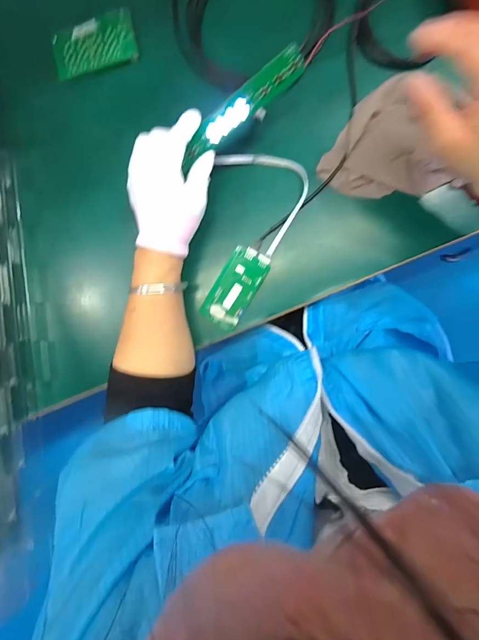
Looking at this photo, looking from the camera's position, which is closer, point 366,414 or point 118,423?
point 366,414

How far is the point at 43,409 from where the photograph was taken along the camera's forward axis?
0.438 meters

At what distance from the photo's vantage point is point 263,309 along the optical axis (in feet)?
1.336

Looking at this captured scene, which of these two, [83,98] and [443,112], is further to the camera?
[83,98]

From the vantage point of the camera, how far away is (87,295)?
46.1cm

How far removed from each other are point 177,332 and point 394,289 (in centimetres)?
36.3

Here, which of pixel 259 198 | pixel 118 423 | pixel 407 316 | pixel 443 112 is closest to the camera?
pixel 443 112

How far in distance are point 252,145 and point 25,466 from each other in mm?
480

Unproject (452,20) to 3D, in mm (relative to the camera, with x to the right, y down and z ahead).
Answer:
(155, -218, 219)

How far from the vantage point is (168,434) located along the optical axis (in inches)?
13.68

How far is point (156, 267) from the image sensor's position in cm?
34.7

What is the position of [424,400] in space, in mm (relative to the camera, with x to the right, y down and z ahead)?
(138, 58, 255)

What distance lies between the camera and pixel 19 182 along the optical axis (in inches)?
16.11

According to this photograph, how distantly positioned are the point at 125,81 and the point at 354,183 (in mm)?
318

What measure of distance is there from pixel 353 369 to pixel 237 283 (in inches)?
6.47

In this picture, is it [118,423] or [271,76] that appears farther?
[118,423]

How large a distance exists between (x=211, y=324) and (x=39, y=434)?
0.875ft

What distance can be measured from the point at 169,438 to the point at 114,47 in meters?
0.466

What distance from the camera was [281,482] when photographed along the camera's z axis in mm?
213

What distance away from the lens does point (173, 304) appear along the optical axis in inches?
14.68

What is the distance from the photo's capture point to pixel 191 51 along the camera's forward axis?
14.88 inches

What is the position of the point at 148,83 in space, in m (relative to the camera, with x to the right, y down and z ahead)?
(-0.116, -0.303, 0.390)

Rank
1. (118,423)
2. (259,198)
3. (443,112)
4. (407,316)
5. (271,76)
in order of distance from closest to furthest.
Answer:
(443,112), (271,76), (118,423), (259,198), (407,316)
